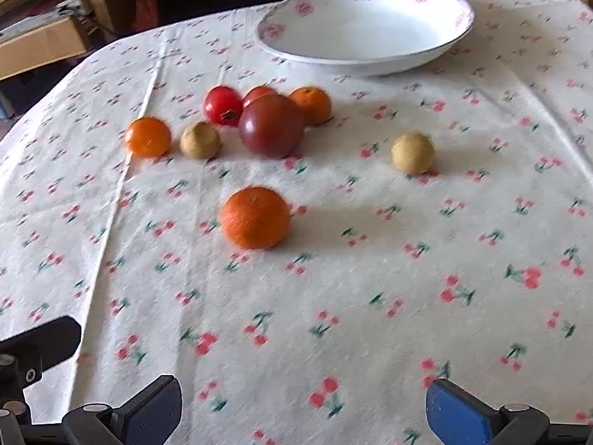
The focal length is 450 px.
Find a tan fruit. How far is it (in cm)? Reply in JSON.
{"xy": [413, 154], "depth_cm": 24.1}
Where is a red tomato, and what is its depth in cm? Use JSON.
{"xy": [224, 105], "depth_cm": 29.7}
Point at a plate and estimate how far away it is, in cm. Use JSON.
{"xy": [369, 25], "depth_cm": 36.6}
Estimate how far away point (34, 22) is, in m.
0.482
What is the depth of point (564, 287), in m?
0.191
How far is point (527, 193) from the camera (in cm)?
23.0
